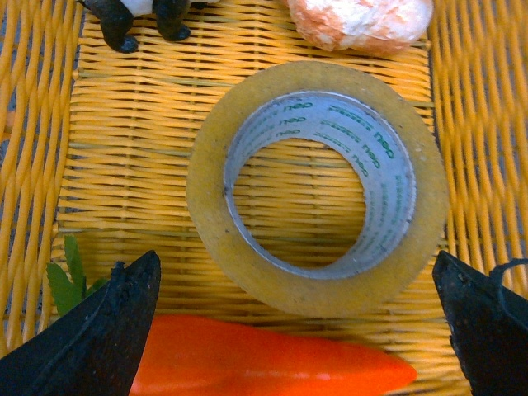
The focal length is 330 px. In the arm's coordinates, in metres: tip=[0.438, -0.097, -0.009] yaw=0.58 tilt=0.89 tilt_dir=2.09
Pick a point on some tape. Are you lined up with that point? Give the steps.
Tape: pixel (334, 105)
Spot straight below the gripper: (283, 274)
Gap right in the image ≈ 0.023 m
Gap up in the image ≈ 0.077 m
Image right, in the arm's axes = (cos(yaw), sin(yaw)) = (cos(0.58), sin(0.58)) = (0.836, 0.548)
Image up, in the arm's axes = (-sin(yaw), cos(yaw)) = (-0.548, 0.836)
Move = gap right * image right + gap up * image up = 0.023 * (0.836, 0.548) + 0.077 * (-0.548, 0.836) = (-0.023, 0.077) m
Goal = tip + move = (0.438, -0.097) + (-0.023, 0.077) = (0.415, -0.020) m
Length of the move = sqrt((-0.023)^2 + 0.077^2) = 0.080 m
Lined up (within 0.02 m)? 0.080 >= 0.02, so no
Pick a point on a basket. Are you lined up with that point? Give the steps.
Basket: pixel (100, 123)
Spot straight below the gripper: (283, 274)
Gap right in the image ≈ -0.097 m
Gap up in the image ≈ 0.087 m
Image right, in the arm's axes = (cos(yaw), sin(yaw)) = (cos(0.58), sin(0.58)) = (0.836, 0.548)
Image up, in the arm's axes = (-sin(yaw), cos(yaw)) = (-0.548, 0.836)
Move = gap right * image right + gap up * image up = -0.097 * (0.836, 0.548) + 0.087 * (-0.548, 0.836) = (-0.129, 0.020) m
Goal = tip + move = (0.438, -0.097) + (-0.129, 0.020) = (0.309, -0.077) m
Length of the move = sqrt((-0.129)^2 + 0.020^2) = 0.131 m
Lined up (within 0.02 m)? 0.131 >= 0.02, so no
